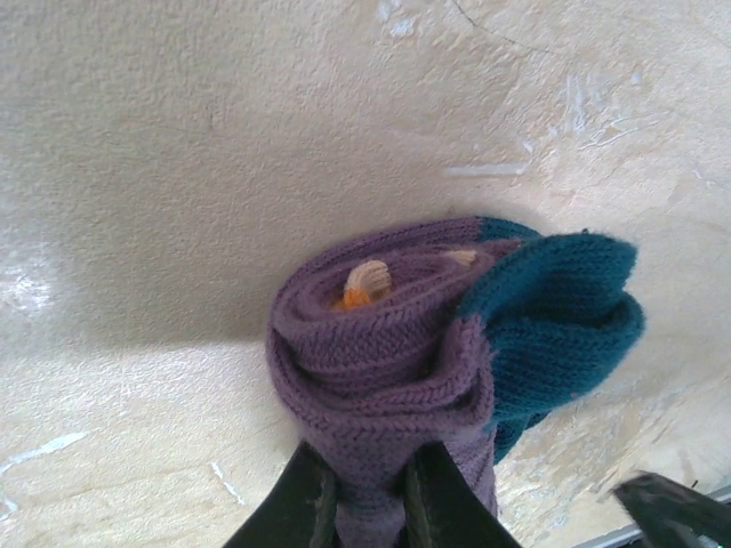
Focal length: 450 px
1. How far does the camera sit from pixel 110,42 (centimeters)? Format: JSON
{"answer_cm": 7.1}
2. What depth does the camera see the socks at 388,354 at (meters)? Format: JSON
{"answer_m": 0.067}
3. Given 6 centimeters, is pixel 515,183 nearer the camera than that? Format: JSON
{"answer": false}
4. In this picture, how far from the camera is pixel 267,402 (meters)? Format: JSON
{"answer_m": 0.117}
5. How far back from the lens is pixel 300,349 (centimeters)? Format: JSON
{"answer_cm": 6.9}
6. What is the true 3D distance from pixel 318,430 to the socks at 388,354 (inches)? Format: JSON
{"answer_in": 0.6}
